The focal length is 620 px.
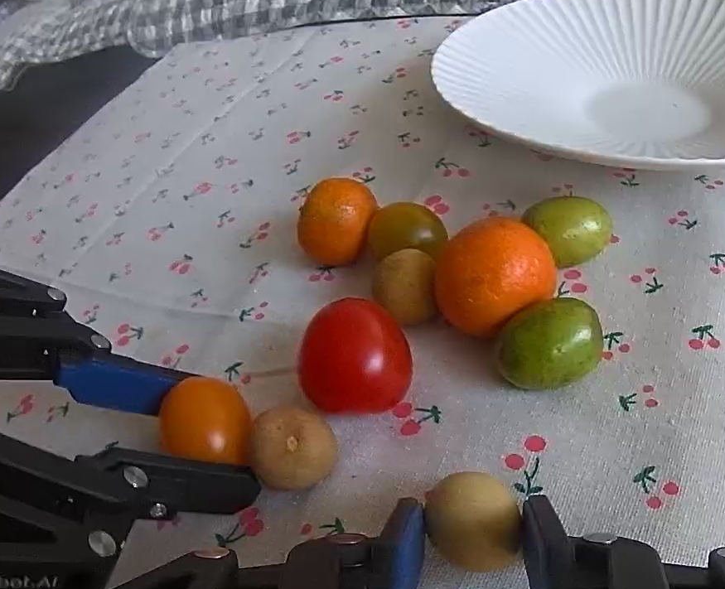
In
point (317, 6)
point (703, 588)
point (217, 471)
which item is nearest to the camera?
point (703, 588)

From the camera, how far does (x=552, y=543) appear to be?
10.0 centimetres

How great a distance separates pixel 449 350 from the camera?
212 mm

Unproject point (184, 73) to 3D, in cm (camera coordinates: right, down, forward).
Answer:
(-16.7, -20.1, 52.4)

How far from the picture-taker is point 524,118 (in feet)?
0.907

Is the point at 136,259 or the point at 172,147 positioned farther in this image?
the point at 172,147

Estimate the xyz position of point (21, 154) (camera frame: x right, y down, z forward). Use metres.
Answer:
(-0.597, -0.251, 0.937)

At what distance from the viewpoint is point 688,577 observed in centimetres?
7.7

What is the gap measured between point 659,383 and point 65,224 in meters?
0.365

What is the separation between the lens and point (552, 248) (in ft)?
0.720

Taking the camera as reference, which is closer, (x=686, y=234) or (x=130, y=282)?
(x=686, y=234)

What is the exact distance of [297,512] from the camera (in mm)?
183

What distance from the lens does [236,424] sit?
19.1 centimetres

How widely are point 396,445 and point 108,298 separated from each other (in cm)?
18.7

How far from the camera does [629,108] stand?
0.294 meters

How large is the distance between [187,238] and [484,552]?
0.242 meters

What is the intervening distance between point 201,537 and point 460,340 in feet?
0.365

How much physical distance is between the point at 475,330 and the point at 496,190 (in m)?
0.096

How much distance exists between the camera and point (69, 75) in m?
0.720

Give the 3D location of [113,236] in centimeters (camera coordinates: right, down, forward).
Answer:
(-14.9, -3.7, 34.7)

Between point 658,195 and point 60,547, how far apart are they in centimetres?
25.4

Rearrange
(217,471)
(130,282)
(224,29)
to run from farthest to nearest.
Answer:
(224,29) > (130,282) > (217,471)

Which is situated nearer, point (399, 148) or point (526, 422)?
point (526, 422)
